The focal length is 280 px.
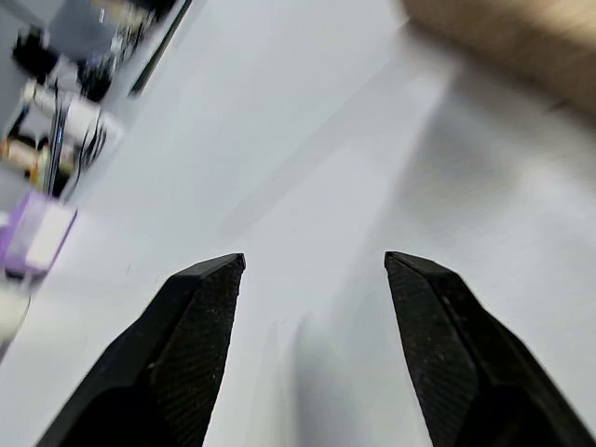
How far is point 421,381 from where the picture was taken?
0.072m

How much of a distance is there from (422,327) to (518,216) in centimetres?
6.3

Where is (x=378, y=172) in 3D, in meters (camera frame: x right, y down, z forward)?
(0.036, -0.034, 0.140)

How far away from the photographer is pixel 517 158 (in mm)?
107

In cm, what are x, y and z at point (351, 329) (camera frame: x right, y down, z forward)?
(1.9, 3.6, 11.7)

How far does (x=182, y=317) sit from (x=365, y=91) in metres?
0.161

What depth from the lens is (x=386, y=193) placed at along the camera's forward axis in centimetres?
13.3

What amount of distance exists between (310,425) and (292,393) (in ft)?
0.045

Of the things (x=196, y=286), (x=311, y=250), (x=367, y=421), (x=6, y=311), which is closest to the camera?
(x=196, y=286)

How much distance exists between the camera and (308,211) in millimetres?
157

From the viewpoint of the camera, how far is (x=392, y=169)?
136mm

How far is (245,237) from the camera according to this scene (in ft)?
0.585

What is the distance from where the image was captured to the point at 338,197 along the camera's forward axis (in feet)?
0.486

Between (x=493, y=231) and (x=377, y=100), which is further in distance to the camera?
(x=377, y=100)

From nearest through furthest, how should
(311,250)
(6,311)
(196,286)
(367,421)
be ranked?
(196,286) < (367,421) < (311,250) < (6,311)

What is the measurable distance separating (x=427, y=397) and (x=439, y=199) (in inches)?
3.12

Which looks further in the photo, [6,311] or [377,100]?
[6,311]

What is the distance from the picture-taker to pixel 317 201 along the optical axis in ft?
0.513

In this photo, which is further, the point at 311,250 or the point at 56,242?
the point at 56,242

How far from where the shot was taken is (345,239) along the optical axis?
13.6cm

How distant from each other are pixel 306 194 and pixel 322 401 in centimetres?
10.4

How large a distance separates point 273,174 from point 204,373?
141 millimetres

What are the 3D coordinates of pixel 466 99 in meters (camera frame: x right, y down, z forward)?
(0.073, -0.065, 0.129)
